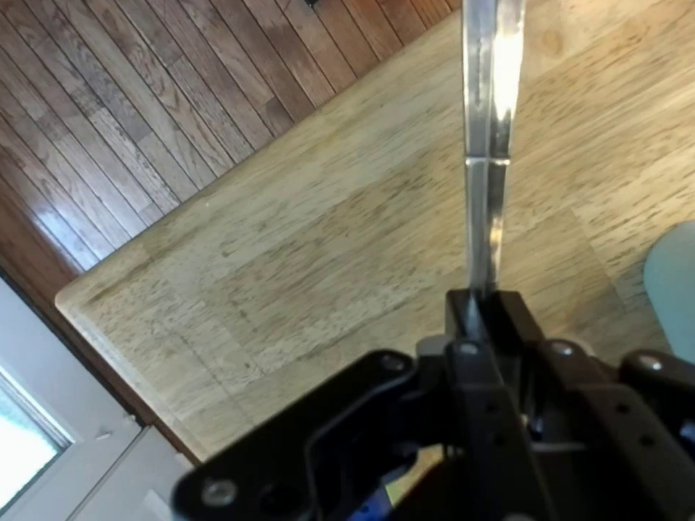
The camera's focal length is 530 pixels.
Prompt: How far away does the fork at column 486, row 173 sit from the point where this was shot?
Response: 145 millimeters.

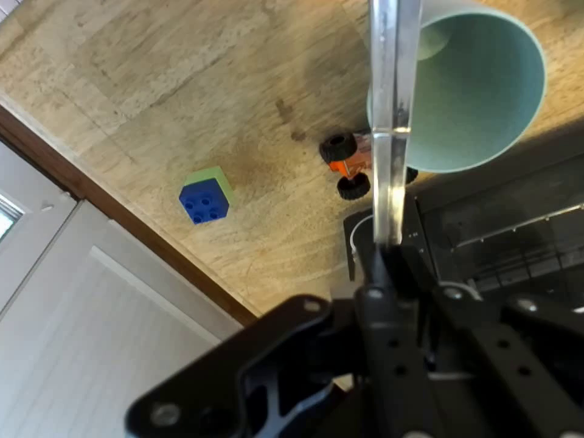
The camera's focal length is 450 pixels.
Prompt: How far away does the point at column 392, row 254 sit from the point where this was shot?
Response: 162 millimeters.

